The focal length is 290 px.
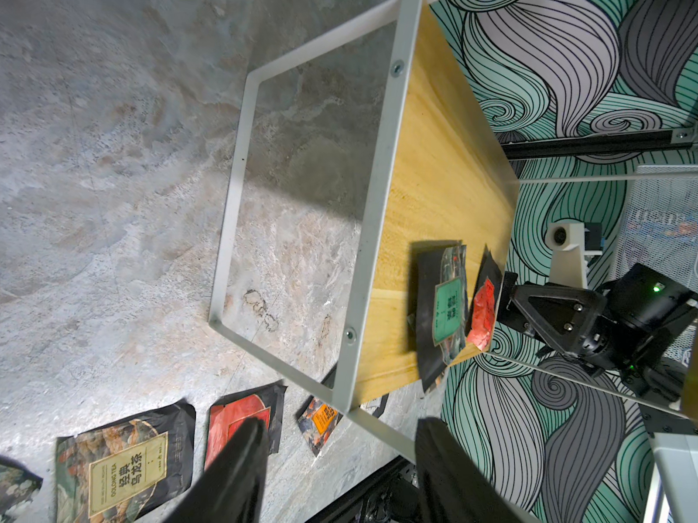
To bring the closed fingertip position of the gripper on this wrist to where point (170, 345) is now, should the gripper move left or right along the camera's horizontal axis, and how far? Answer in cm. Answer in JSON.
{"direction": "left", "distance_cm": 14.1}

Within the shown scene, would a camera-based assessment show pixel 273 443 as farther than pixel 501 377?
No

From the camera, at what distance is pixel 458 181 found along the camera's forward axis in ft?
0.70

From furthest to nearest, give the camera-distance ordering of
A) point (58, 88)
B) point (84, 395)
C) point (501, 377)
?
1. point (501, 377)
2. point (84, 395)
3. point (58, 88)

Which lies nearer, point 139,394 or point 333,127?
point 139,394

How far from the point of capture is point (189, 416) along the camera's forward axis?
24.5 cm

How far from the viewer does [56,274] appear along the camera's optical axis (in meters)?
0.17

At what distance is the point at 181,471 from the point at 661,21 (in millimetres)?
786

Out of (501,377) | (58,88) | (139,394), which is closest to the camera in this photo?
(58,88)

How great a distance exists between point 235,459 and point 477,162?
0.796ft

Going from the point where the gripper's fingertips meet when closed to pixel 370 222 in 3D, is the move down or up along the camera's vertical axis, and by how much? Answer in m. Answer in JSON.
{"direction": "up", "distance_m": 0.070}

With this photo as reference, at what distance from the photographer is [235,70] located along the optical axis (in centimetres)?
24.2

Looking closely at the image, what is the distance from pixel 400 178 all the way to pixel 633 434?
835mm

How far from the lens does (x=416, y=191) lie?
0.17m

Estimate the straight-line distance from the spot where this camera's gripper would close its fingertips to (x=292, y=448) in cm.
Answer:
31.2

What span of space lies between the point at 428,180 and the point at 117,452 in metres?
0.28

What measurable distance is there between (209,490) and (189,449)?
23.9cm

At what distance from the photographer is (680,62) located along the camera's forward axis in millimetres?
487

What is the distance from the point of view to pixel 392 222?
0.15 meters

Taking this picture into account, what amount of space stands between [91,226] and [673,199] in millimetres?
884

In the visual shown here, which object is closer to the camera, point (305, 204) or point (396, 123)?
point (396, 123)

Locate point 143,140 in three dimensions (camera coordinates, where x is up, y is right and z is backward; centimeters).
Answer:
(7.8, -14.2, -19.9)

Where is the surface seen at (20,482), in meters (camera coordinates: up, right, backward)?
(-0.126, -0.199, -0.170)

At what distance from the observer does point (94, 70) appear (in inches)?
6.92

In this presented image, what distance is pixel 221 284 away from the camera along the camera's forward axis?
0.25 metres

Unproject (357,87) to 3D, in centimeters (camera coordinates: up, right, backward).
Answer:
(19.6, 1.0, -35.6)

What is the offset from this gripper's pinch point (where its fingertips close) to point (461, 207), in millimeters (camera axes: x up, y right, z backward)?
(90, 88, -131)
